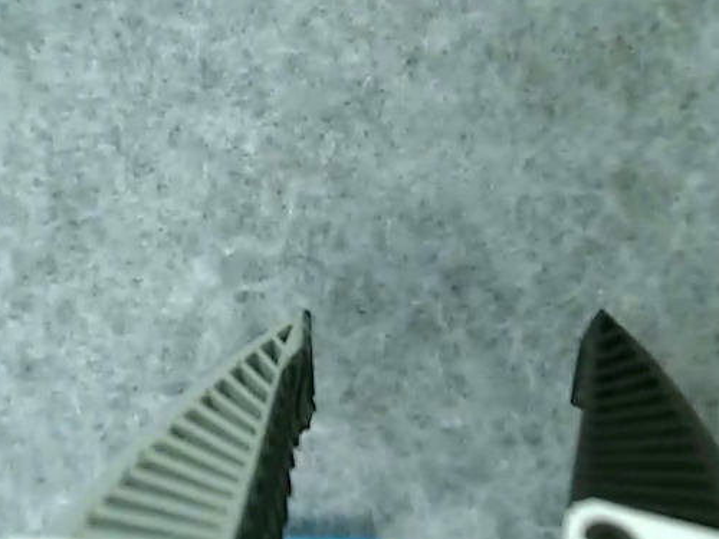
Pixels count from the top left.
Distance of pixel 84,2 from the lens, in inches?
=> About 5.4 inches.
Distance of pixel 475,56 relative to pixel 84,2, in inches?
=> About 3.3 inches.
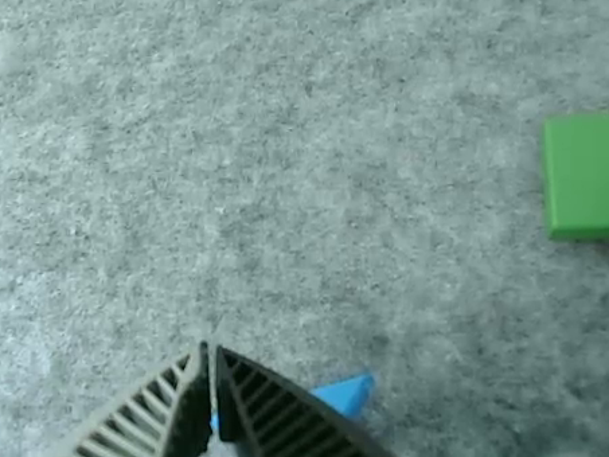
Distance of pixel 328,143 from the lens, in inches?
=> About 7.9 inches.
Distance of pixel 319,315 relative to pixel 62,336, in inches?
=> About 3.5 inches.
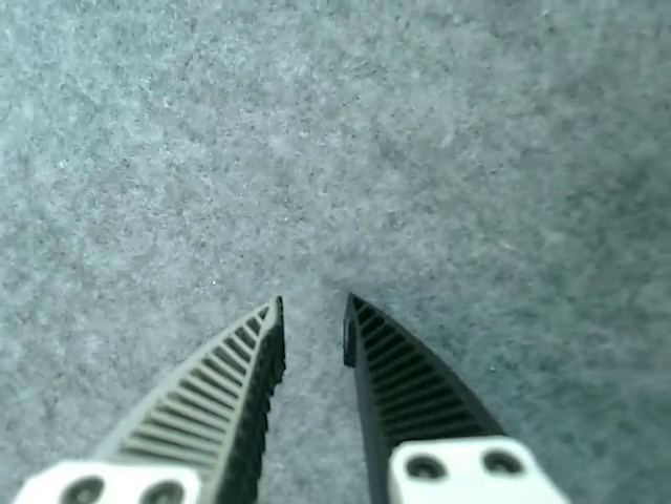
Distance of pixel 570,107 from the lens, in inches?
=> About 5.8 inches.
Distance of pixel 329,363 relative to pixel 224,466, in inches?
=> About 3.1 inches.
